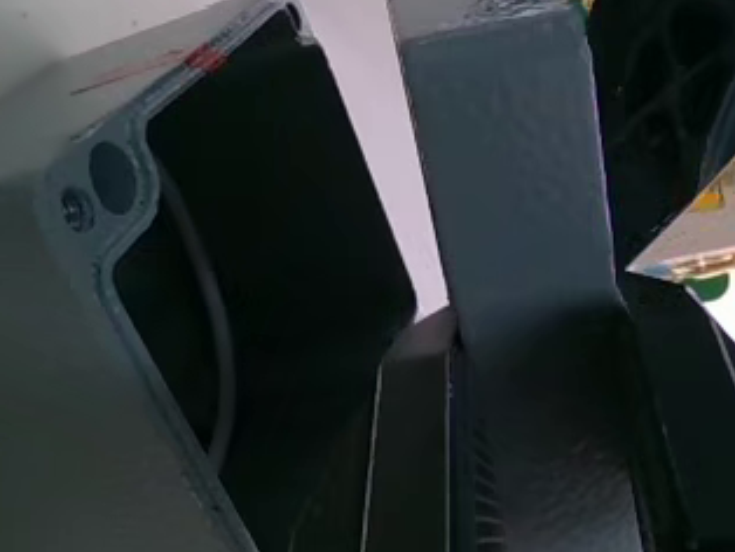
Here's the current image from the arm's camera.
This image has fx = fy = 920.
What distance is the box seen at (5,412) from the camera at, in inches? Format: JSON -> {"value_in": 3.7}
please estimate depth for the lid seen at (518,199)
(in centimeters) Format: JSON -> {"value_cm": 8.2}
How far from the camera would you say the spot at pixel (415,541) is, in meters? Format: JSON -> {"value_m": 0.065}
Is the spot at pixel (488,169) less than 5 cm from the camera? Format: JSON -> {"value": false}
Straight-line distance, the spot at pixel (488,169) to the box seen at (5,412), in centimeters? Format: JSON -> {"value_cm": 5.4}
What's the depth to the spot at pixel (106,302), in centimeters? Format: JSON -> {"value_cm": 8.5}
